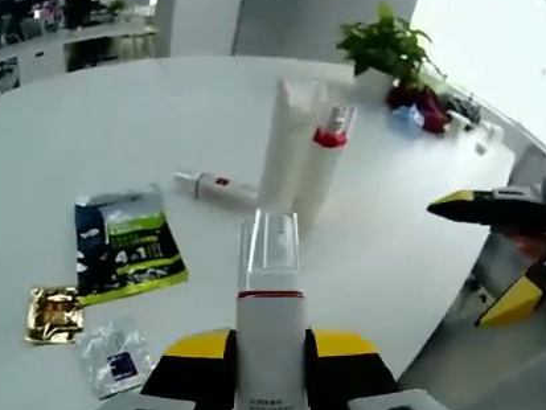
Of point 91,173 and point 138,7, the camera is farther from point 138,7.
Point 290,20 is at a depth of 2.547 m.
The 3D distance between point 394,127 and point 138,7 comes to 5.009 m.
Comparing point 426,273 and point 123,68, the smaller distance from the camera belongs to point 426,273.
